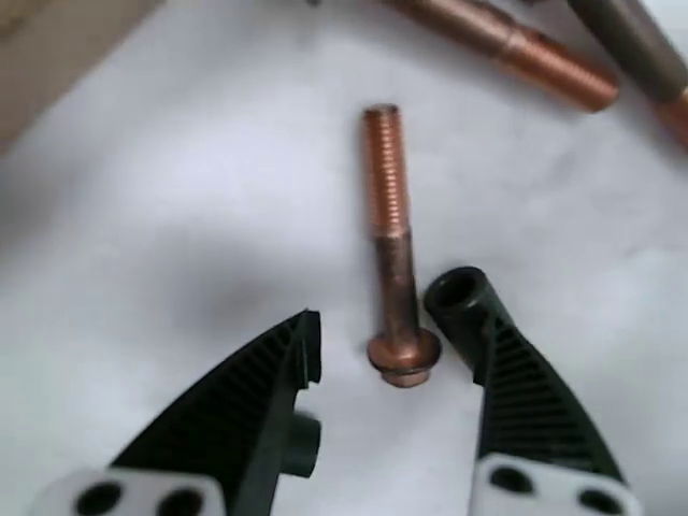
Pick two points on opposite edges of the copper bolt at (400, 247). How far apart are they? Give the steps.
Real span ≈ 7.6 cm
Edges: (397, 107), (404, 388)
Span in the image = √((404 − 397)² + (388 − 107)²) = 281 px
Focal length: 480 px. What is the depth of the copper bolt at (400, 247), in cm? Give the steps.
Distance = focal length × real span ÷ span in the image = 480 × 7.6 ÷ 281 = 13.0 cm
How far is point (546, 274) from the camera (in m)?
0.138
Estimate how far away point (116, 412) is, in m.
0.159
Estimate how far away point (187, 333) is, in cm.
14.5
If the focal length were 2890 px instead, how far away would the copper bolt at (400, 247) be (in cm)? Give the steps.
Distance = focal length × real span ÷ span in the image = 2890 × 7.6 ÷ 281 = 78.2 cm
